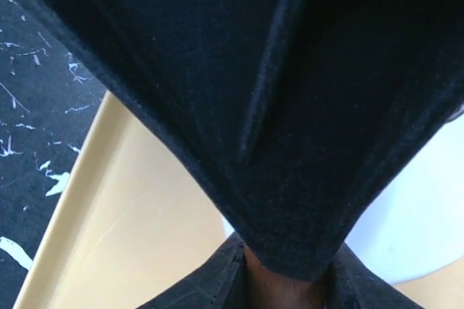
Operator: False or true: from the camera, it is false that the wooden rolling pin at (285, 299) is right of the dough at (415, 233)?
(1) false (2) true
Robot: (2)
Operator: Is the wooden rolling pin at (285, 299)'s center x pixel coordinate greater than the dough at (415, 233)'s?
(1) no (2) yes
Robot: (1)
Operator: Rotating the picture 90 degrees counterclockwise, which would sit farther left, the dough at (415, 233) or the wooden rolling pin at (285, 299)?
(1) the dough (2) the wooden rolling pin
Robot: (1)
